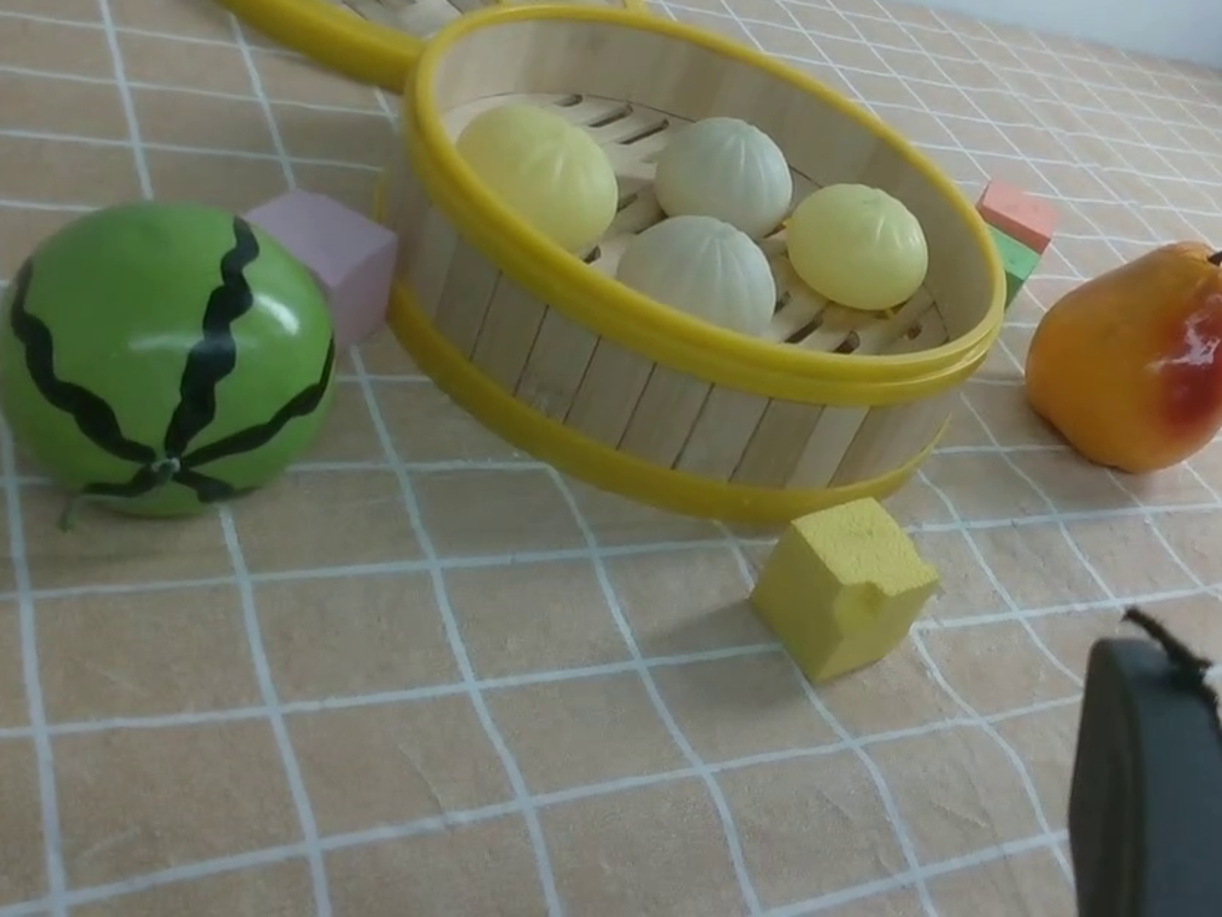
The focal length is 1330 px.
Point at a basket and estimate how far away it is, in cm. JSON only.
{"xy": [724, 425], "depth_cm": 39.8}
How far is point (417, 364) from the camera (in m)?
0.419
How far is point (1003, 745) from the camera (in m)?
0.389
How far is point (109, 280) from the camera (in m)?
0.294
